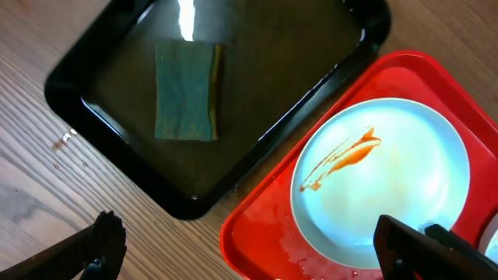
Depth to the green sponge located at (185, 89), please. No need to be exact. Tell me briefly. -> The depth is 24 cm.
I'm curious how wide the green sponge located at (185, 89) is. No need to be exact. Tell me briefly. -> 5 cm, roughly.
So how far away from us is the small black metal pan located at (109, 124) in this picture? No need to be exact. Tell me briefly. -> About 26 cm.
How long do you think the green sponge located at (185, 89) is? No need to be exact. Tell me briefly. -> Around 9 cm, longest side.
